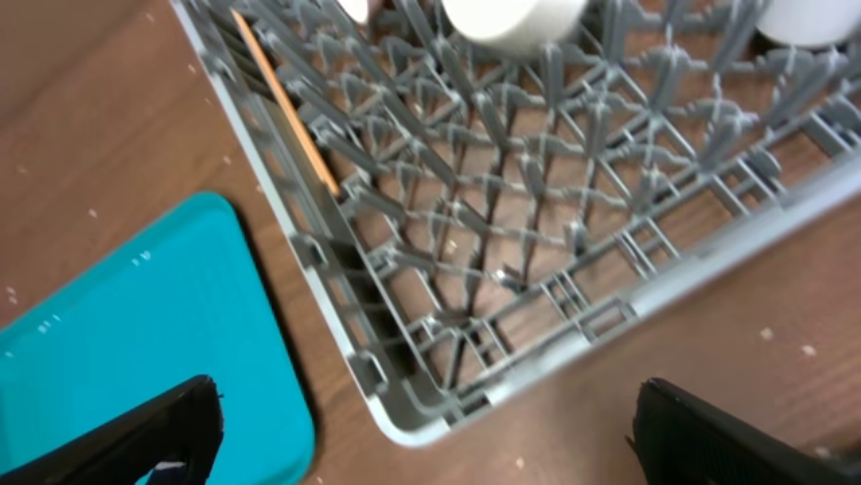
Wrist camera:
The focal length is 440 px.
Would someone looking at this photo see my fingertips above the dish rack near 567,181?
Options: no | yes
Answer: no
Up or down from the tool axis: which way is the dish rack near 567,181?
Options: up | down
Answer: down
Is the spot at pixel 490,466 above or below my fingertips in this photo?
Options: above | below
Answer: below
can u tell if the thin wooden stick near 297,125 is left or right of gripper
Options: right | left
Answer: left
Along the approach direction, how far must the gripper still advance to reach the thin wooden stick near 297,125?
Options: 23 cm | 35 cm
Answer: 35 cm
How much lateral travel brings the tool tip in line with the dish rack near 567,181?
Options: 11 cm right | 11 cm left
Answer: 11 cm right
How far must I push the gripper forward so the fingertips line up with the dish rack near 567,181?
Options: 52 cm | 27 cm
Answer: 27 cm
